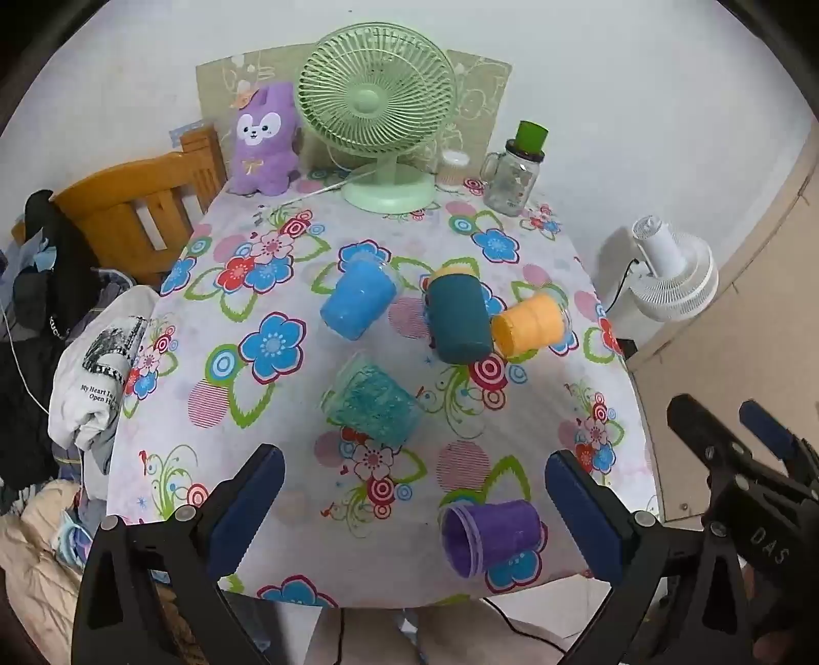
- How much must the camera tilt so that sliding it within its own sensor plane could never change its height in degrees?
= 34
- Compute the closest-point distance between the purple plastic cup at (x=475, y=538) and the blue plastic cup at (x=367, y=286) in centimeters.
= 19.7
